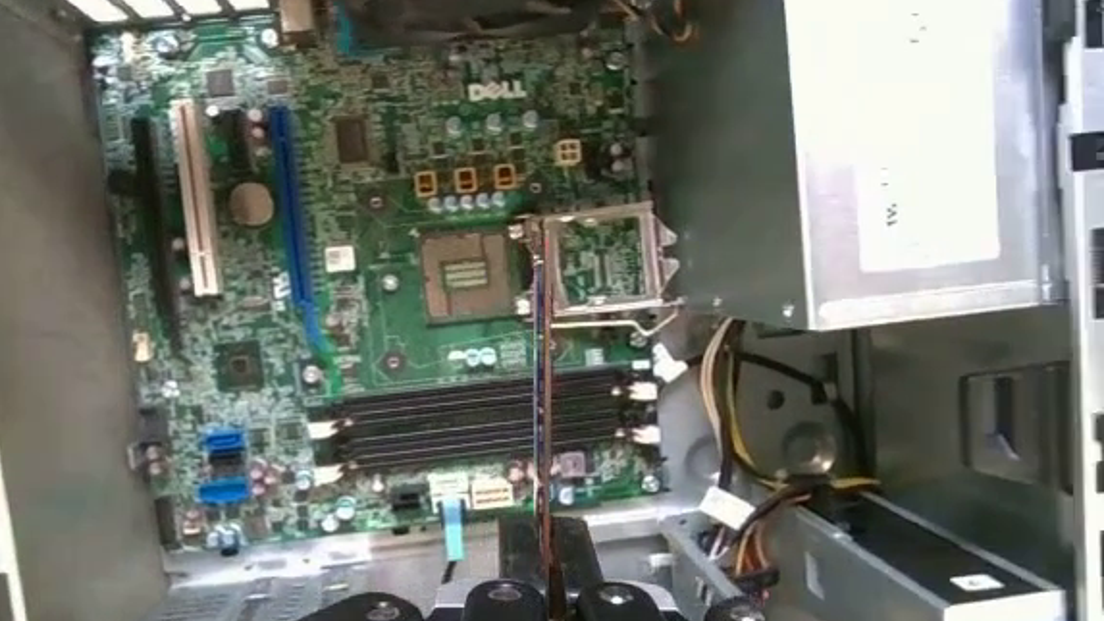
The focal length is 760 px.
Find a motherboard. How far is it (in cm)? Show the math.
Location: (322, 199)
Opposite edges: (126, 295), (664, 238)
Size in pixels = √((664 - 126)² + (295 - 238)²) = 541 px
Physical size ≈ 24.8 cm
Depth = focal length × physical size / size in pixels = 760 × 24.8 / 541 = 34.8 cm
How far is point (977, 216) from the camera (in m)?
0.229
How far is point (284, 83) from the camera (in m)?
0.346
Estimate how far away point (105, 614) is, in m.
0.305
